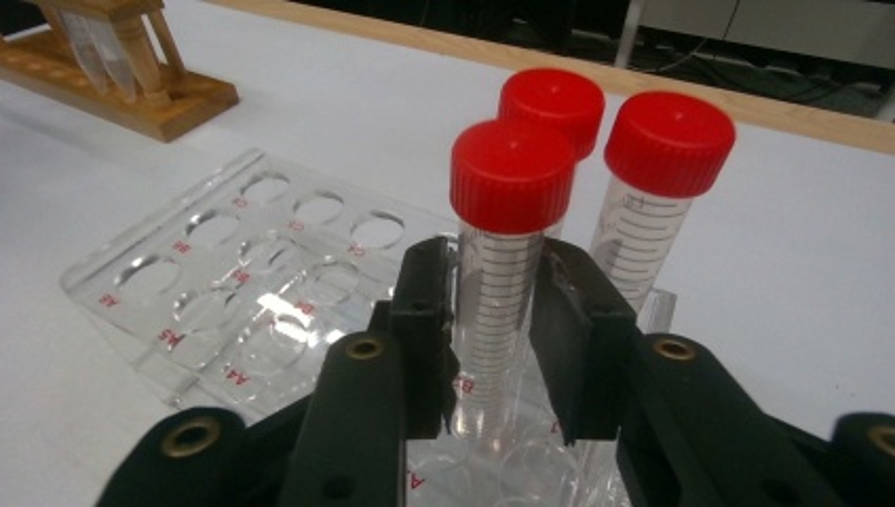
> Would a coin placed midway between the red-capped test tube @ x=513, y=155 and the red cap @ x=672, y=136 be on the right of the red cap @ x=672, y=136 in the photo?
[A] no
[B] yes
[A] no
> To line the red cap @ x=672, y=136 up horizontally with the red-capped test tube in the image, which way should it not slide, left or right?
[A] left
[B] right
[B] right
